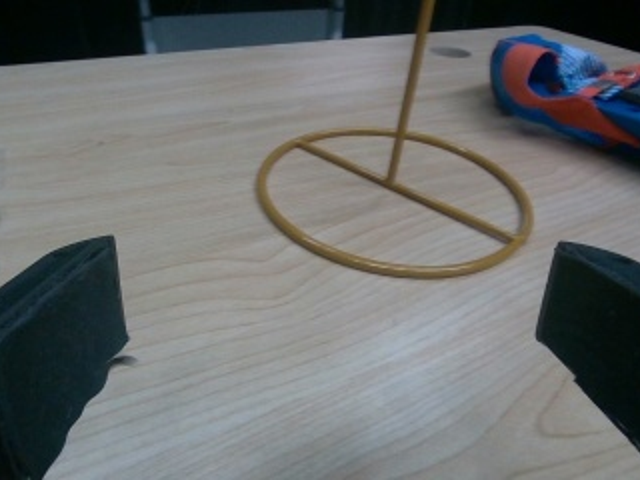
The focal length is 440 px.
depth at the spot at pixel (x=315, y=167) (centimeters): 28.3
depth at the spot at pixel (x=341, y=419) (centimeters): 14.7
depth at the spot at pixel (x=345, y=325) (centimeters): 17.9
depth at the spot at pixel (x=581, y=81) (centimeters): 41.2
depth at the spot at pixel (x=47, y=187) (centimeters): 24.1
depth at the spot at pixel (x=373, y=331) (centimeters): 17.8
